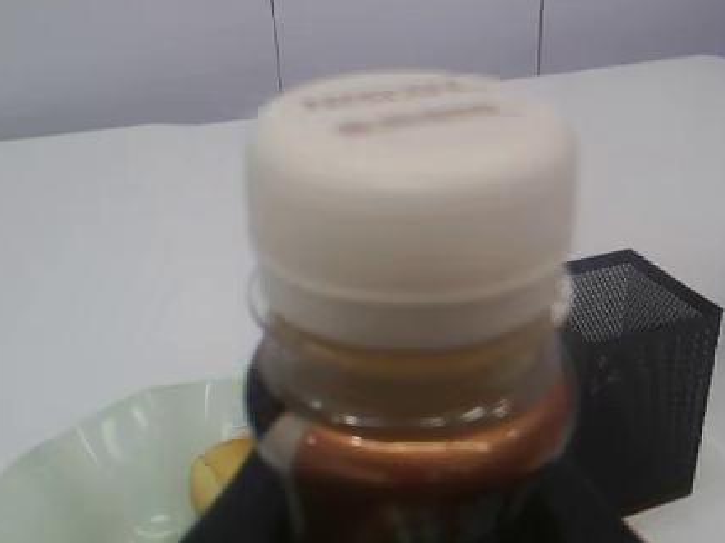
### How far from the camera would you say point (219, 332) is in centimetres? No need to be exact. Format: JSON
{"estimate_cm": 59}

### How far from the camera would you say point (396, 506) is in centimetres? No need to be exact. Format: JSON
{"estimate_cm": 8}

### How far from the camera would you say point (534, 61) is in centimetres? No need to be exact. Format: JSON
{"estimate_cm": 118}

### How far from the camera would you say point (240, 2) is in centimetres? No need to be exact. Format: JSON
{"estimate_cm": 104}

### How far from the camera would you say point (212, 86) is in centimetres? No need to be exact. Format: JSON
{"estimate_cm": 108}

### How far from the camera would you say point (678, 106) is in centimetres? No need to be exact. Format: JSON
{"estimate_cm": 99}

### Can you tell how far point (552, 14) is from the camera in centimetres? No need to be exact. Format: JSON
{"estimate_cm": 115}

